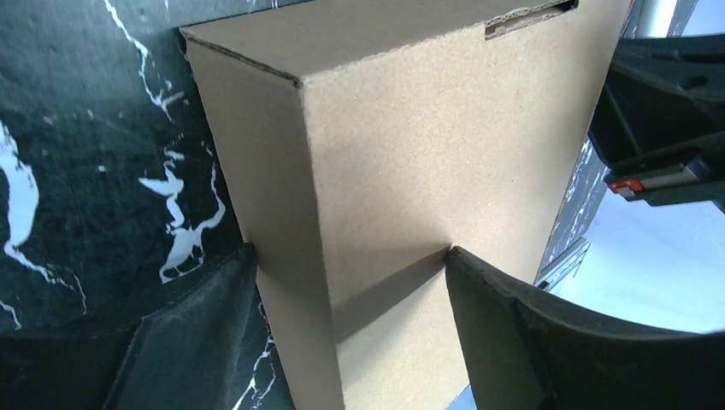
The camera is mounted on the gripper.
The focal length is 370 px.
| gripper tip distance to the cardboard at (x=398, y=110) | 7.1cm |
